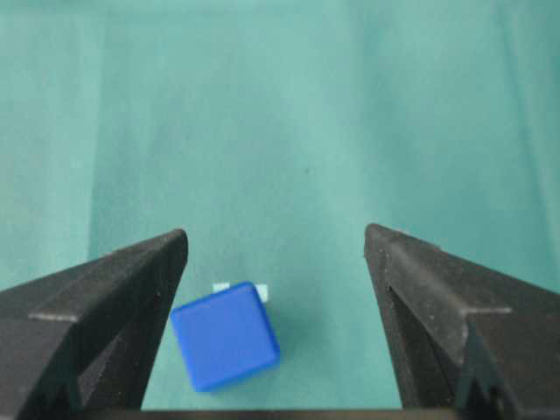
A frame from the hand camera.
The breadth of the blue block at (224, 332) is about 3.9 cm.
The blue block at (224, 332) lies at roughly 24.7 cm from the camera.
